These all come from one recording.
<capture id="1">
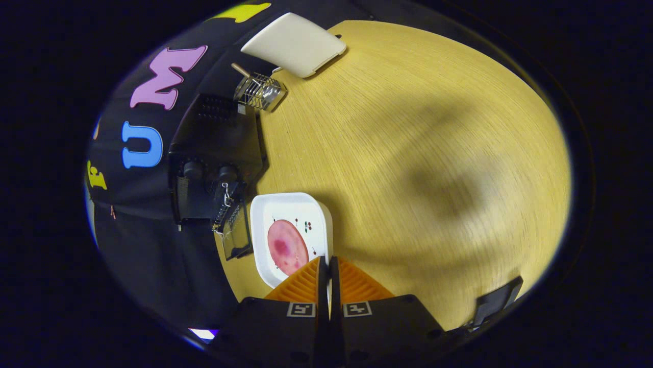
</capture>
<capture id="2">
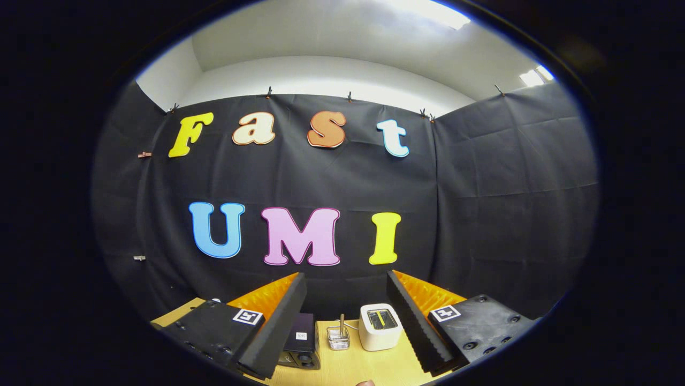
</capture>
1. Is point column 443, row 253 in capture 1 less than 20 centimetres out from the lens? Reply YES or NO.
YES.
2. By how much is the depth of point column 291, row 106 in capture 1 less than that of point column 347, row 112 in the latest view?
68.9 centimetres.
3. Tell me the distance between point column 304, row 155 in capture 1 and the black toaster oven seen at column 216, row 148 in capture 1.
15.9 centimetres.
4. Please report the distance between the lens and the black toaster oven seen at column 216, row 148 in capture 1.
22.9 centimetres.
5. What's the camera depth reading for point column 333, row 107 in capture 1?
20.4 centimetres.
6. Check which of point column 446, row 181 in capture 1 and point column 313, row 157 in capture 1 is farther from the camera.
Point column 313, row 157 in capture 1.
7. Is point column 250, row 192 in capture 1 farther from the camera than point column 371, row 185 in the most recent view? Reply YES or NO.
NO.
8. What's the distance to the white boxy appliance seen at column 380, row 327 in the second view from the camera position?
40.0 centimetres.
